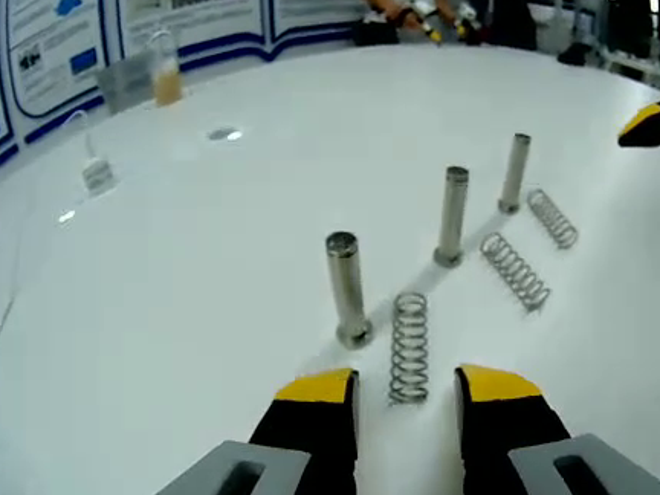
Is the spot at pixel (507, 112) in front of the spot at pixel (414, 14), as seen from the camera?
=> yes
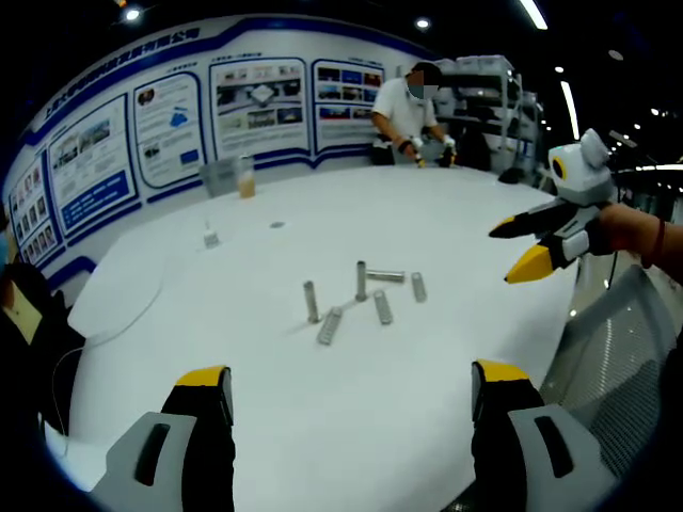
Is the spot at pixel (448, 433) in front of the spot at pixel (483, 104), as seen from the camera?
=> yes
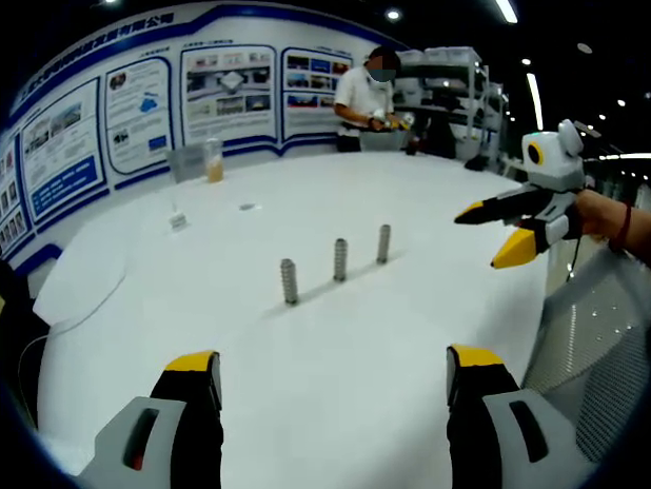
Is the spot at pixel (414, 191) in front of the spot at pixel (234, 237), as seen from the camera?
=> no
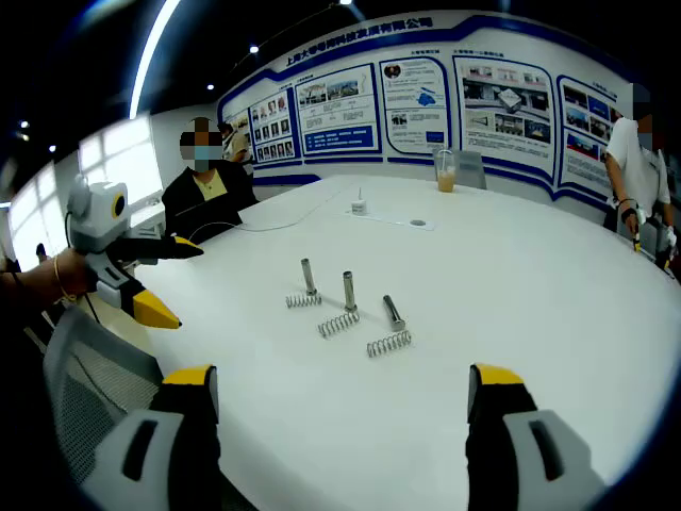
Is the spot at pixel (520, 178) in front of the spot at pixel (273, 439), as seen from the camera?
=> no
